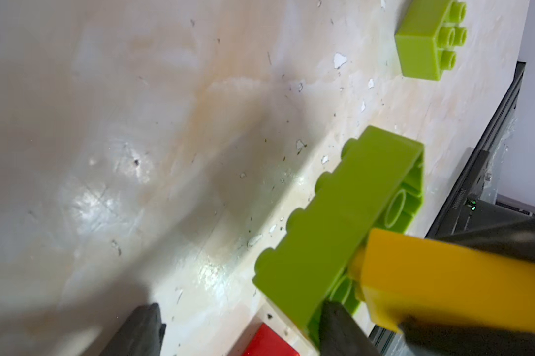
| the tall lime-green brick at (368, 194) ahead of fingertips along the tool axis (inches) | 0.7 |
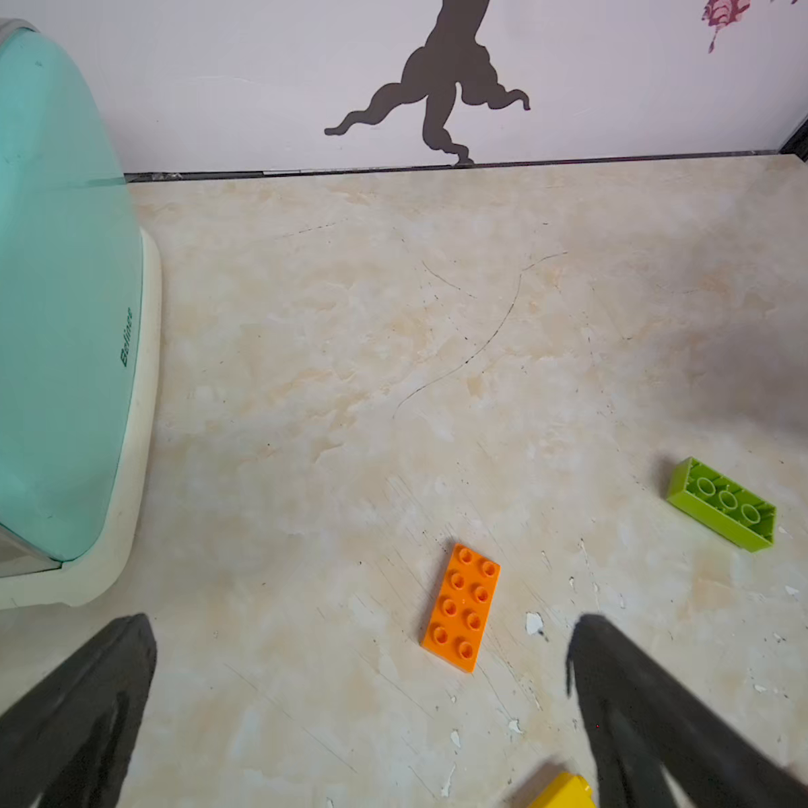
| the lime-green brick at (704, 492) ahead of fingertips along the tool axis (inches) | 7.8 |
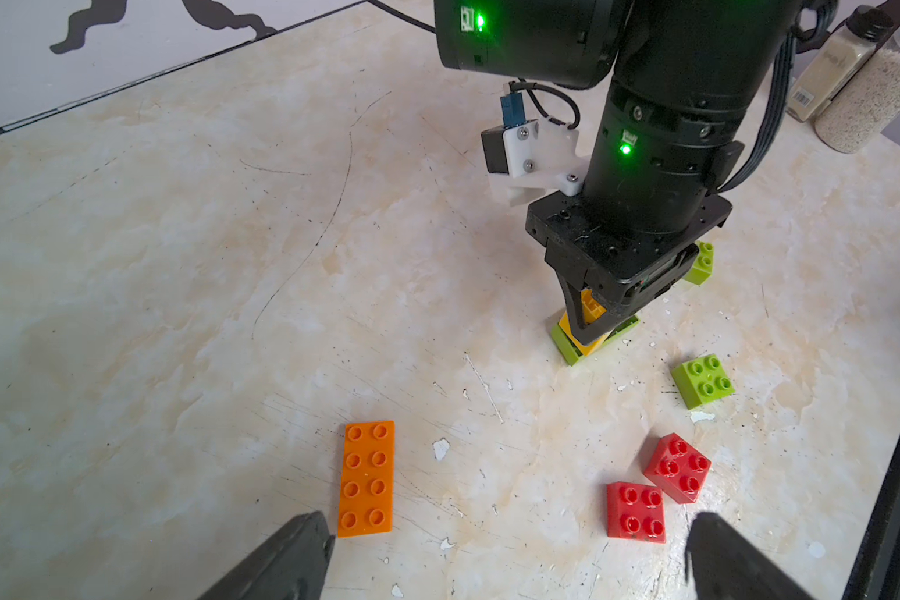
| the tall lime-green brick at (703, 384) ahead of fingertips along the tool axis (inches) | 7.1 |
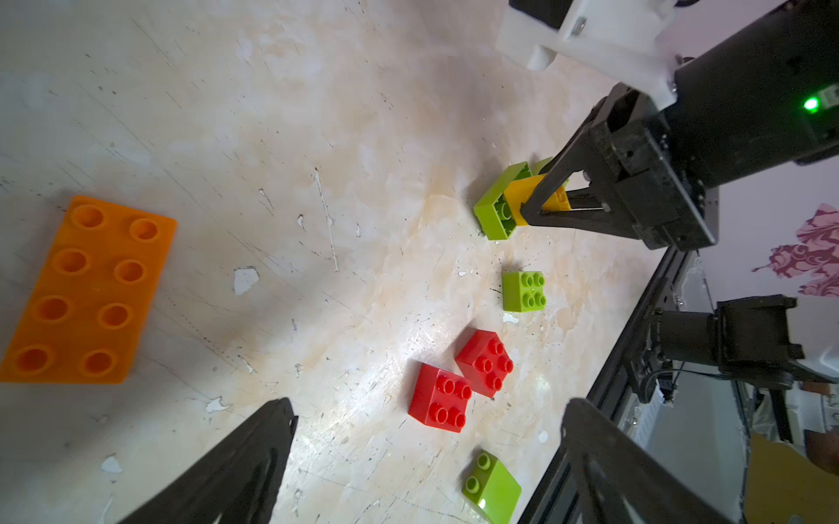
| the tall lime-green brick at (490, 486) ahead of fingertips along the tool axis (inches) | 2.1 |
